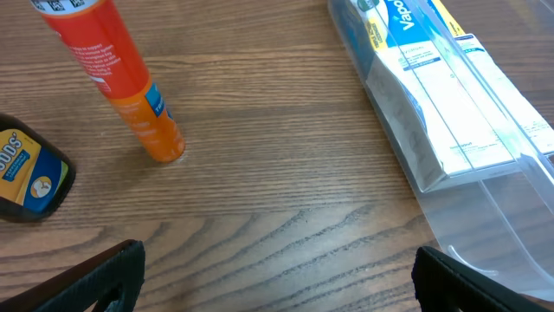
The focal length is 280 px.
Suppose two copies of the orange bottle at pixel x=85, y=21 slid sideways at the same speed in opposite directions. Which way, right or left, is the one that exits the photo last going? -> right
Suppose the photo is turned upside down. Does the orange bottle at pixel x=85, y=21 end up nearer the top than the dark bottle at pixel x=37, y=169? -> no
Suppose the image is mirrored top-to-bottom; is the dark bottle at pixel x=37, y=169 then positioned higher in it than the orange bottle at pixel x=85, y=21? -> yes
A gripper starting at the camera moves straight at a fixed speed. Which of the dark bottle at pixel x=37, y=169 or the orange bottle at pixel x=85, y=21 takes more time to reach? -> the dark bottle
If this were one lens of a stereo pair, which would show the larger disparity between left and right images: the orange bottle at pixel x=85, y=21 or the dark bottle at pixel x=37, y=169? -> the orange bottle
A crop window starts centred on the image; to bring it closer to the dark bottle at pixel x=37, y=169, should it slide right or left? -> left
